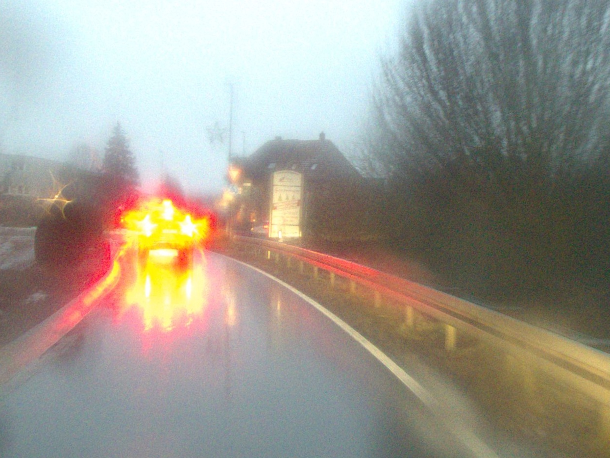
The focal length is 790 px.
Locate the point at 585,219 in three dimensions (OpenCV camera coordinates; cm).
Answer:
(511, -16, 1421)

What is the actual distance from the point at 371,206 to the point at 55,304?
12035mm

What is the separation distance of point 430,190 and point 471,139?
4.15 feet

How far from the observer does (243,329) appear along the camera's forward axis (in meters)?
42.6

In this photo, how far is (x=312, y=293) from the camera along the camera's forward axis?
15.3m

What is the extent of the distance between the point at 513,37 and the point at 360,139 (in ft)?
58.3

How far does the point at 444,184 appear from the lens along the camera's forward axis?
1384cm

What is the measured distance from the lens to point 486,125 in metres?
14.0

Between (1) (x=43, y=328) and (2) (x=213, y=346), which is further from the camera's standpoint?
(2) (x=213, y=346)

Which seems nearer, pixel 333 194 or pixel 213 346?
pixel 333 194

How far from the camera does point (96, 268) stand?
19892mm

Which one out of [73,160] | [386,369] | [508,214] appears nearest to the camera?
[386,369]

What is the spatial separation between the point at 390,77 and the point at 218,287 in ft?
92.9

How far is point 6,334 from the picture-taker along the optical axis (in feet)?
30.5

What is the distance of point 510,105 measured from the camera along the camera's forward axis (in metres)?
12.7

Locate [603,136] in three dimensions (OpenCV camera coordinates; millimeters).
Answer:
(4824, -1419, 12548)

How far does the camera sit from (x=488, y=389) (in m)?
7.35

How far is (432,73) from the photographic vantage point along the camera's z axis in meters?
14.5

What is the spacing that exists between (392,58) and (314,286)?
16.5ft

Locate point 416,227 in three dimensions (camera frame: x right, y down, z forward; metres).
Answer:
(2.95, -0.04, 20.75)

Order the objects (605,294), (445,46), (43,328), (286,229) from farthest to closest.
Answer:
(286,229), (605,294), (445,46), (43,328)

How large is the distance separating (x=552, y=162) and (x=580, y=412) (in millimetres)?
9382

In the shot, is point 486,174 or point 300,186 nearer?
point 486,174
